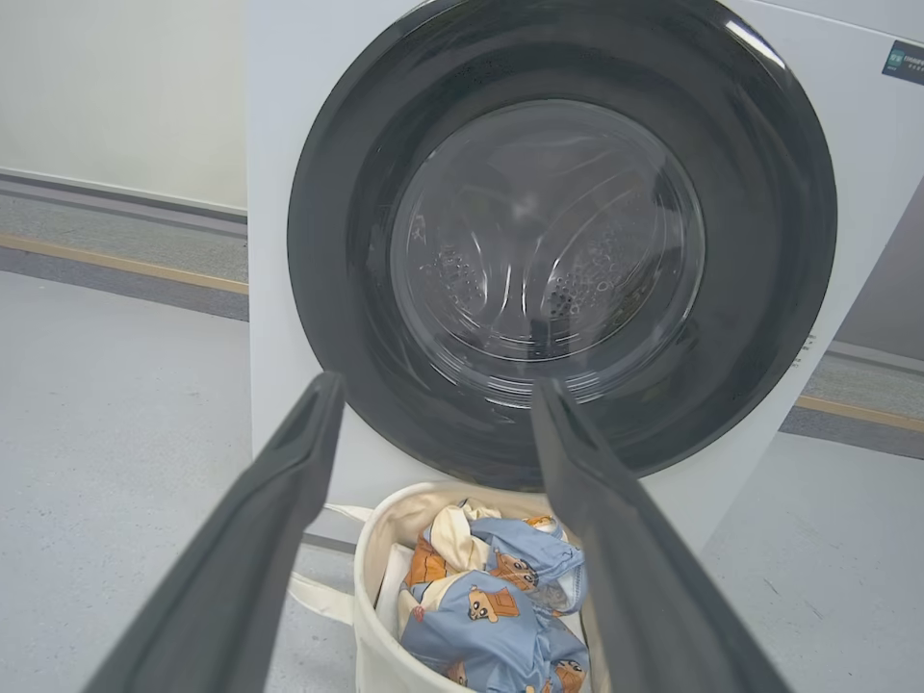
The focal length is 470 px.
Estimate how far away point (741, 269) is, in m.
0.412
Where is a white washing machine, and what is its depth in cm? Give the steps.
Pixel: (581, 186)
Opposite edges: (249, 274), (868, 274)
Size in the image = 868 − 249 = 619 px
Real size ≈ 61.0 cm
Distance = focal length × real size / size in the image = 470 × 61.0 / 619 = 46.3 cm
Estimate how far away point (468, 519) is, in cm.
54.9
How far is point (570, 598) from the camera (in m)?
0.480
